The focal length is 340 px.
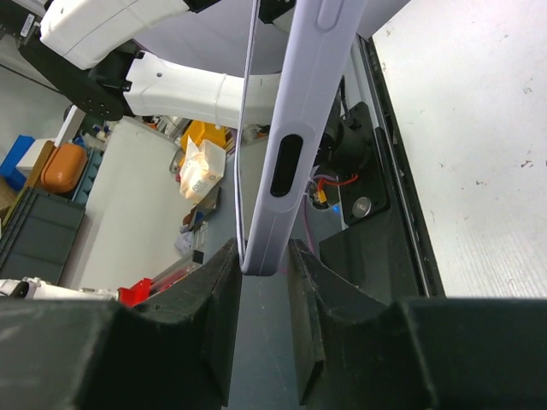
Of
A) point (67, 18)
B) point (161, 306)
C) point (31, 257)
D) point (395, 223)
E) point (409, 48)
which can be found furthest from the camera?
point (31, 257)

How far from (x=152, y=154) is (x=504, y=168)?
110.60 inches

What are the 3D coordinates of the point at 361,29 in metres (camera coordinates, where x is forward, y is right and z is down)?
(0.620, 0.168, -0.324)

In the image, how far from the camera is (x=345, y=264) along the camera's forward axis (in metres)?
0.441

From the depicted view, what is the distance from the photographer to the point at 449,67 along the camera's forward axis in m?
0.424

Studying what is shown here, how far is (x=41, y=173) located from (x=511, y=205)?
2.481 meters

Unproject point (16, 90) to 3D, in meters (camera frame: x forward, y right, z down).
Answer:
(2.509, -1.924, -0.852)

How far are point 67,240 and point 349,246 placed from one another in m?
2.061

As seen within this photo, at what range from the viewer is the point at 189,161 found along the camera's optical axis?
87.5 cm

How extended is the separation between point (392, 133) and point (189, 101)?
0.896ft

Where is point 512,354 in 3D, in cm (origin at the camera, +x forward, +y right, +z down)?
(3.1, 2.2, 1.4)

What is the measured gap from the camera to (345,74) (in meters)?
0.603

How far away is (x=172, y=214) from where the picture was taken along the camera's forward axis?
8.800 feet

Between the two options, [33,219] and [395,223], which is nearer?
[395,223]

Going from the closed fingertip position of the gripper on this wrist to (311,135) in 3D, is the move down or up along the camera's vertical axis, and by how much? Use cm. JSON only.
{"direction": "up", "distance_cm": 3.4}

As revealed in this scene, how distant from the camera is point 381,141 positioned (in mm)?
471

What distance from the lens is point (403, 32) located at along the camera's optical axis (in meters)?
0.517

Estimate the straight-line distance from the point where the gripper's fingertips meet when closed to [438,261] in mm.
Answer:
266

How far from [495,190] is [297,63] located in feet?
1.110

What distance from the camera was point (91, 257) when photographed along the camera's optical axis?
2.146 meters

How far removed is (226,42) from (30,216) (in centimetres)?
187.8

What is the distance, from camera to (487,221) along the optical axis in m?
0.320

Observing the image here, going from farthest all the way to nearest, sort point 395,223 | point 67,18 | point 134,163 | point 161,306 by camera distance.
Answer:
point 134,163, point 395,223, point 67,18, point 161,306

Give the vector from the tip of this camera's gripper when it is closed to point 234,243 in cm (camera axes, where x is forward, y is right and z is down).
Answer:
(-1.5, -1.2, -0.3)

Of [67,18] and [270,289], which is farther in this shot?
[270,289]

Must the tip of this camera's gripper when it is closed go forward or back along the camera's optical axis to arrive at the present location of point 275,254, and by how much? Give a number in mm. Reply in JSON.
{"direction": "back", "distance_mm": 47}

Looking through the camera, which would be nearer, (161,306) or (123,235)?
(161,306)
